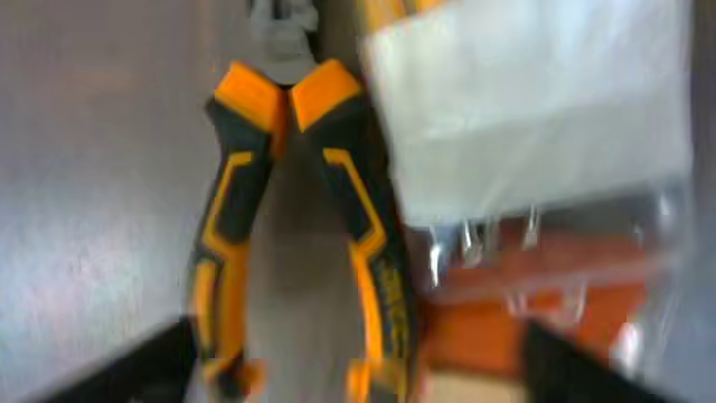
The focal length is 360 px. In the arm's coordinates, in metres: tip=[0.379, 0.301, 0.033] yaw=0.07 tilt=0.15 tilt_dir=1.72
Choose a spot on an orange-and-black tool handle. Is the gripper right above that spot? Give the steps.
Orange-and-black tool handle: at (327, 95)
Spot straight below the gripper: (354, 318)
Gap right in the picture: about -0.007 m
Gap up in the picture: about 0.060 m
Picture right, in the arm's axes = (cos(yaw), sin(yaw)) = (cos(0.07), sin(0.07)) = (0.998, 0.070)
Picture up, in the arm's axes = (-sin(yaw), cos(yaw)) = (-0.070, 0.998)
Move = gap right * picture right + gap up * picture up = -0.007 * (0.998, 0.070) + 0.060 * (-0.070, 0.998) = (-0.011, 0.059) m
Goal = tip + move = (0.379, 0.301) + (-0.011, 0.059) = (0.368, 0.360) m
Length of the move = sqrt((-0.011)^2 + 0.059^2) = 0.060 m
Lined up (within 0.02 m)? 0.060 >= 0.02, so no
